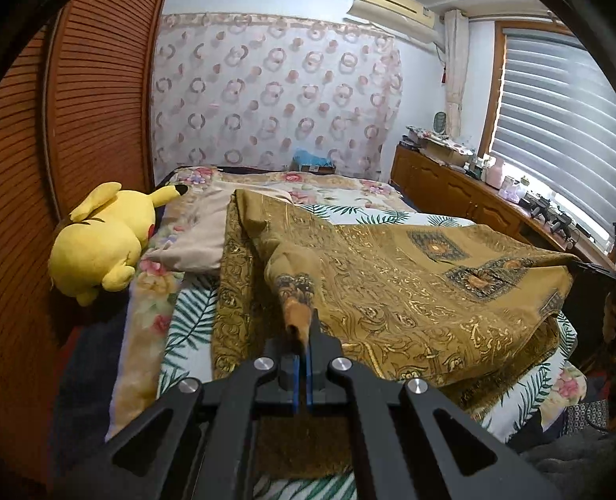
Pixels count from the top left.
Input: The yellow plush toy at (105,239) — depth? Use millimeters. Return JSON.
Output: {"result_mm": 401}
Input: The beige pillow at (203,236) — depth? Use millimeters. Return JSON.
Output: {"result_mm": 278}
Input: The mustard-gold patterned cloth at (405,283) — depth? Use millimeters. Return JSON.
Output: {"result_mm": 278}
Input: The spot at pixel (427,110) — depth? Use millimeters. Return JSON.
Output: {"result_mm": 2009}
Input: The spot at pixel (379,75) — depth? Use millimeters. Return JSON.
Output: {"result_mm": 1731}
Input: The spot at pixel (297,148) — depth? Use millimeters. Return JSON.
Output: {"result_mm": 2027}
